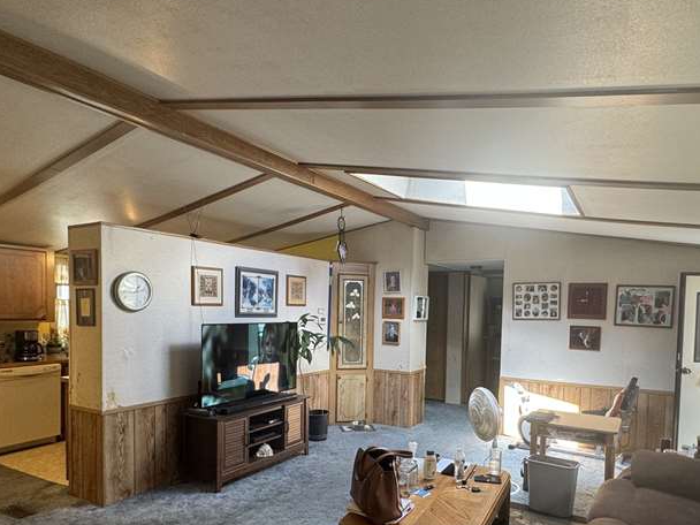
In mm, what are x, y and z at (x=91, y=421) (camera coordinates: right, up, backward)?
(-2022, -1279, -3920)

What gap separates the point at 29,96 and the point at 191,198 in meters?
2.01

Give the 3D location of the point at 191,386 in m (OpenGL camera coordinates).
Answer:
(-1.45, -1.17, -4.60)

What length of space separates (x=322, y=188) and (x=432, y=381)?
4.57 meters

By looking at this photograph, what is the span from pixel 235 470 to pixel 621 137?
12.5ft

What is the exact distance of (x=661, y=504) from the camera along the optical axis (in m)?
2.55

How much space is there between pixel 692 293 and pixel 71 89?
560cm

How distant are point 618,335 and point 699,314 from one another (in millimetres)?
802

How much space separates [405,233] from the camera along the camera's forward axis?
6.58m

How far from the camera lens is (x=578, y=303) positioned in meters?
5.64

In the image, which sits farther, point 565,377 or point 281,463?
point 565,377

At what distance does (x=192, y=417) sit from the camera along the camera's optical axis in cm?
431

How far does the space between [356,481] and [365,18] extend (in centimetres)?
204

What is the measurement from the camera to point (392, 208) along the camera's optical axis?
19.5 ft

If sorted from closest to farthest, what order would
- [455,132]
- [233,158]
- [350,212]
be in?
[455,132] < [233,158] < [350,212]

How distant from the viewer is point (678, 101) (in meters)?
1.69

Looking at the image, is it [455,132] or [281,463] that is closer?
[455,132]

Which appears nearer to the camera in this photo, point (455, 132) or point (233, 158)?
point (455, 132)

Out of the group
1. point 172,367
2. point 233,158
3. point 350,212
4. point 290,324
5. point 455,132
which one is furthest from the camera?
point 350,212

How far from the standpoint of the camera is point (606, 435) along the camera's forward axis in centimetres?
377

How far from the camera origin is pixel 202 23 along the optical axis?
1.90 meters

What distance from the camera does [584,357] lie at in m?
5.56

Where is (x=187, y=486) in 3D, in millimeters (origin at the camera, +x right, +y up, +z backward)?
(-1404, -1959, -4183)
